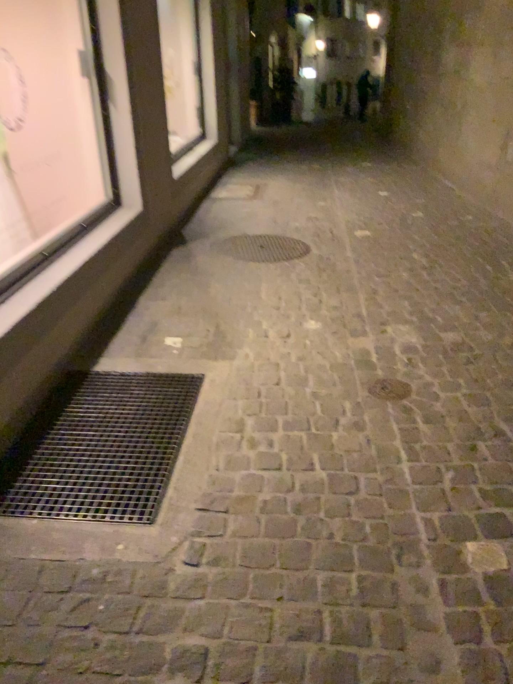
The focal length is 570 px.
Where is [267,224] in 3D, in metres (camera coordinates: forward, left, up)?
(4.55, -0.09, 0.88)

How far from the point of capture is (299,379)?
248cm

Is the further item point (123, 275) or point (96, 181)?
point (96, 181)

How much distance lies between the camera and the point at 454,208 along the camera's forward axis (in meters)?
4.71

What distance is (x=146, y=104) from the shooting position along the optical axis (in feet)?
12.7

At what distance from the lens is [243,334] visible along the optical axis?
288cm

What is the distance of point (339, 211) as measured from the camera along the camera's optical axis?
4.85 m

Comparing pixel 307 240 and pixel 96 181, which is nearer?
pixel 96 181

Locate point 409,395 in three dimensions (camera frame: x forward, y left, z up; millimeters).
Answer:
(2338, -633, -251)

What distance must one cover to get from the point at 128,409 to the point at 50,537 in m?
0.68

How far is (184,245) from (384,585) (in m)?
3.01

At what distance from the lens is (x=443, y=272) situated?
3.51m

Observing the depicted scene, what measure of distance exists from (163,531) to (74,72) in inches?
115

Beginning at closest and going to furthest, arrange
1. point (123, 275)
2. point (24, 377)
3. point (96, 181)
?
point (24, 377) → point (123, 275) → point (96, 181)

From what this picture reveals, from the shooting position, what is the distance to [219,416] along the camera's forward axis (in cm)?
225

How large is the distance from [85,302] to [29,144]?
1.36 metres

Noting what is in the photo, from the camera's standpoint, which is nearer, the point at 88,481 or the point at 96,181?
the point at 88,481

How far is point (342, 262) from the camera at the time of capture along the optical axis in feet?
12.4

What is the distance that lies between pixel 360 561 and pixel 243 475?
51 cm

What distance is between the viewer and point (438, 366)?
8.32 feet

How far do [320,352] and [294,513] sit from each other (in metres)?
1.04

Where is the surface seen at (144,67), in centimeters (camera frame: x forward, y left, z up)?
(373, 73, 176)

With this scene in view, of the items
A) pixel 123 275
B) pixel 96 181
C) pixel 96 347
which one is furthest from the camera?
pixel 96 181
